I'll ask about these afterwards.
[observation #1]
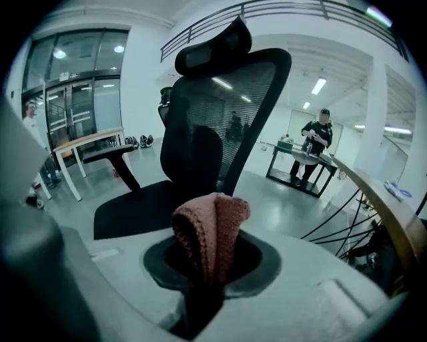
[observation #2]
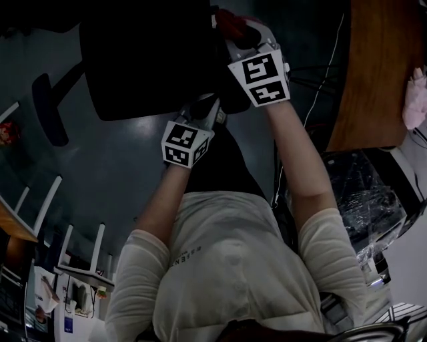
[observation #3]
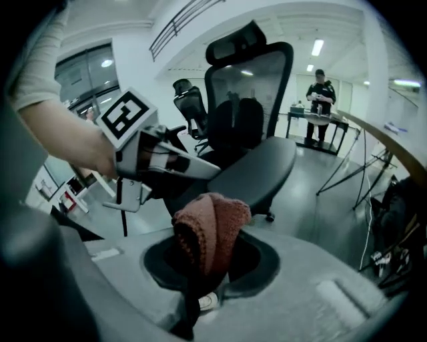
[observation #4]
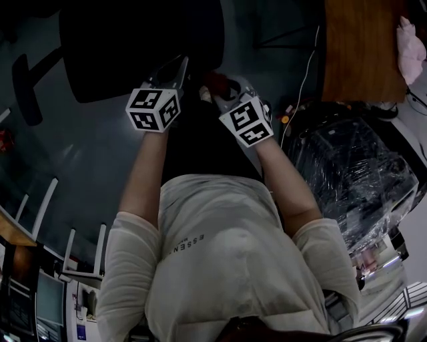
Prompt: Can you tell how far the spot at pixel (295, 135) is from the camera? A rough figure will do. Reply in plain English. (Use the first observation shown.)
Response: Approximately 403cm.

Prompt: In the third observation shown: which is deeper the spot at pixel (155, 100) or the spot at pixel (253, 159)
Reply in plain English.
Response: I think the spot at pixel (155, 100).

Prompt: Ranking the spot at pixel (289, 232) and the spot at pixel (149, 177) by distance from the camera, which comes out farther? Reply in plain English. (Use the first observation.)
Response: The spot at pixel (149, 177) is farther.

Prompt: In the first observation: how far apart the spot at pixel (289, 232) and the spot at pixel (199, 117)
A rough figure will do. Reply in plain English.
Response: roughly 112cm

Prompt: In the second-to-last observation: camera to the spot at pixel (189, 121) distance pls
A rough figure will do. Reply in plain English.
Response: Close to 138cm.

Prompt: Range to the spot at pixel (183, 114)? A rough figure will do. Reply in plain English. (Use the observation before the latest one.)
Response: The spot at pixel (183, 114) sits about 135cm away.

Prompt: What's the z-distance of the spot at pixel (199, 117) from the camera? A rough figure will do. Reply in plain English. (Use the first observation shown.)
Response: Maybe 29cm.

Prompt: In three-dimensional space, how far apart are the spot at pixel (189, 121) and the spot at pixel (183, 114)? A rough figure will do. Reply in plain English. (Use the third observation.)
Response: Close to 15cm.

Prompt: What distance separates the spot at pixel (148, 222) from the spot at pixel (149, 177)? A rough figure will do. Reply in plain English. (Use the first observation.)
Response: Around 127cm.

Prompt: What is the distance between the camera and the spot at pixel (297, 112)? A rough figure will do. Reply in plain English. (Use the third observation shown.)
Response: Somewhere near 117cm.

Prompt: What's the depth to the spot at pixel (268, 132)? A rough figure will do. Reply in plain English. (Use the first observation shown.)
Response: Estimated at 502cm.

